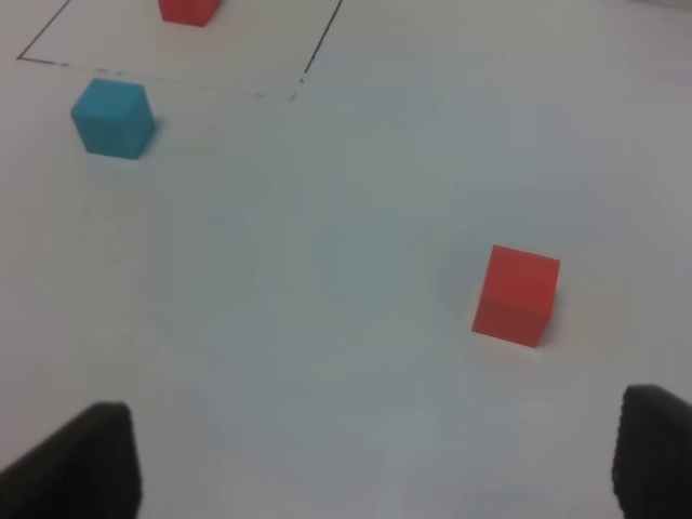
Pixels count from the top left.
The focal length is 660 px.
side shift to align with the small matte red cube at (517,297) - Right 0.10 meters.
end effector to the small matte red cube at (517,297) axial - 0.25 meters.
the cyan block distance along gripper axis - 0.40 meters.
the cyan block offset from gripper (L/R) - Left 0.16 meters.
